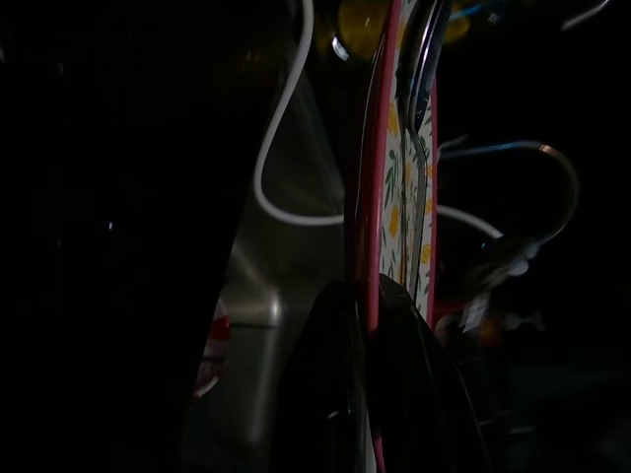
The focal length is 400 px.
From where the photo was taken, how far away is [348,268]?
93mm

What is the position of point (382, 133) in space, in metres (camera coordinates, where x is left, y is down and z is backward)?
(-0.013, -0.021, -0.082)

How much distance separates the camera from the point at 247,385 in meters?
0.65

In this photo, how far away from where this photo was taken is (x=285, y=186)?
52.7 cm

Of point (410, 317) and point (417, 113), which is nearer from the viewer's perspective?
point (410, 317)

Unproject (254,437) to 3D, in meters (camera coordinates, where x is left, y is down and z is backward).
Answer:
(0.102, 0.311, -0.620)

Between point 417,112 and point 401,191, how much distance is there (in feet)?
0.11

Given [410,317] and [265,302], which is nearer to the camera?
[410,317]

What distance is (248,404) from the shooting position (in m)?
0.64

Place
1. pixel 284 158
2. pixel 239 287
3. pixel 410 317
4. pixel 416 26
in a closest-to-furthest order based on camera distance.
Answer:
pixel 410 317
pixel 416 26
pixel 284 158
pixel 239 287

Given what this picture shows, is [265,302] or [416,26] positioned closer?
[416,26]

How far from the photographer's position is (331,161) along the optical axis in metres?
0.50

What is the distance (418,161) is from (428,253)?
6.6 cm

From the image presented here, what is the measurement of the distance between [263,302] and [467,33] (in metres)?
0.51

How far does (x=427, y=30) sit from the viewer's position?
0.14m

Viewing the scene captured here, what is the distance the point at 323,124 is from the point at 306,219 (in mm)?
137

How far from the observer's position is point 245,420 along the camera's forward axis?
620mm

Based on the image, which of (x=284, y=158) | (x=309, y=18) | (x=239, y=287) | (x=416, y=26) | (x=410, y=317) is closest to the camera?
(x=410, y=317)

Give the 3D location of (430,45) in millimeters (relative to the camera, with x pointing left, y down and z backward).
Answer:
(-41, -72, -149)

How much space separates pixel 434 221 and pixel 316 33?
30.1cm

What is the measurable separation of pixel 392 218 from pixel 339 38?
14.17 inches

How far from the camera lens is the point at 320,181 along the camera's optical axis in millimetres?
520

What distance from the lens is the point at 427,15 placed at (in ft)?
0.47
